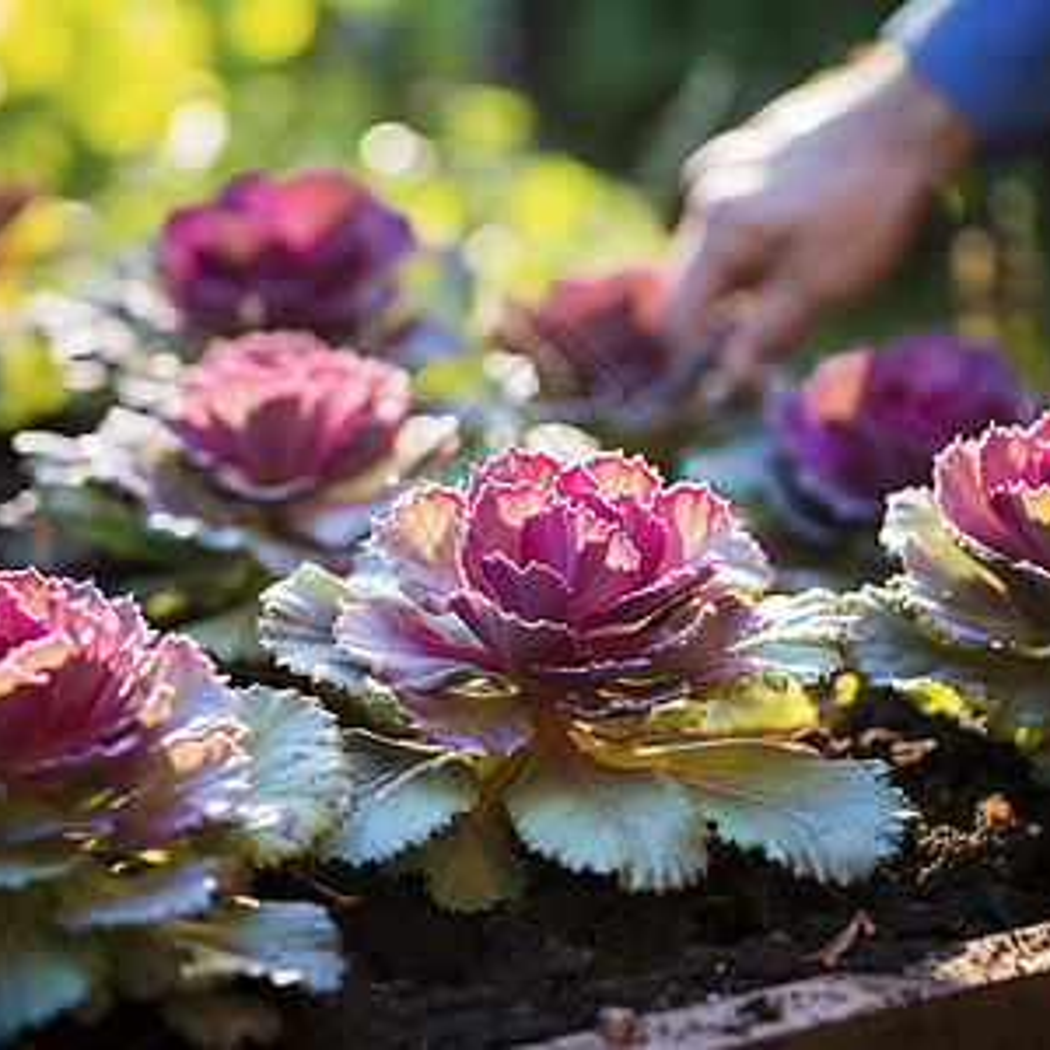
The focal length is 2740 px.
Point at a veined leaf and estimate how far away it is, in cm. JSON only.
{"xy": [792, 803], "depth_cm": 113.0}
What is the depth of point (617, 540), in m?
1.085
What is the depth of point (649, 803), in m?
1.108
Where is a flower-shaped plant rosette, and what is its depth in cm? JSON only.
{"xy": [579, 684], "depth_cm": 109.3}
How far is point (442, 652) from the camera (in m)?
1.115
